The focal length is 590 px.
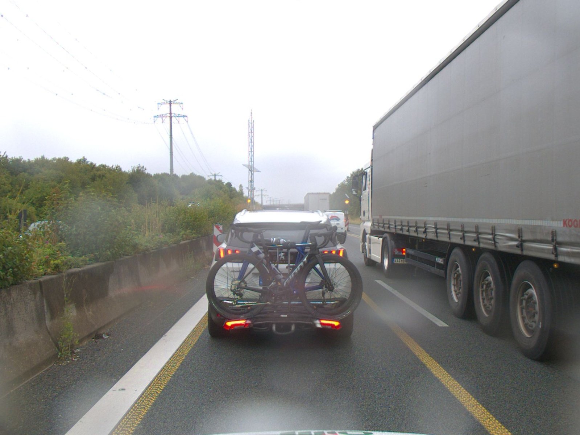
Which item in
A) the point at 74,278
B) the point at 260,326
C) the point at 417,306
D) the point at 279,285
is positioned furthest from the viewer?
the point at 417,306

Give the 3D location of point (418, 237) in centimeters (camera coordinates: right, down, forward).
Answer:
(273, 40, 1241)

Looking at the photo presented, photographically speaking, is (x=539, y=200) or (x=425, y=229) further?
(x=425, y=229)

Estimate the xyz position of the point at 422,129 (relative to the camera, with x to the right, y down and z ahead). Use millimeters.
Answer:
(2524, -1600, 11143)

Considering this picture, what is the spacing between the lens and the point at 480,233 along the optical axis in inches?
314

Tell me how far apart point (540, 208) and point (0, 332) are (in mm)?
5322

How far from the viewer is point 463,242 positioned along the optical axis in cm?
871

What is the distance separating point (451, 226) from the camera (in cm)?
926

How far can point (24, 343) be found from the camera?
5565mm

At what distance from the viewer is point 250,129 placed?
6510cm

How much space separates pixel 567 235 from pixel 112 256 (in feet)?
20.0

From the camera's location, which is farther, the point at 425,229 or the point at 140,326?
the point at 425,229

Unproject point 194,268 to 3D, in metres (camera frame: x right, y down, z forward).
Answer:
(-2.37, 1.22, 14.63)

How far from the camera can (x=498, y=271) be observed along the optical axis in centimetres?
742

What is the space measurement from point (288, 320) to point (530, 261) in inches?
128

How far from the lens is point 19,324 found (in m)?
5.59

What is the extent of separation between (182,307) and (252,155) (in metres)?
56.2

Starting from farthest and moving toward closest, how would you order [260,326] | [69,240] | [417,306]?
1. [417,306]
2. [69,240]
3. [260,326]

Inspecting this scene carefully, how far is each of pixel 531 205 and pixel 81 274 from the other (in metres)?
5.37

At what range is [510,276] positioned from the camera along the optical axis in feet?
23.2

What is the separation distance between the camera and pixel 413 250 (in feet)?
45.5

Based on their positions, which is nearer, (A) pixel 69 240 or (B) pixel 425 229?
(A) pixel 69 240

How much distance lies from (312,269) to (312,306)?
37cm
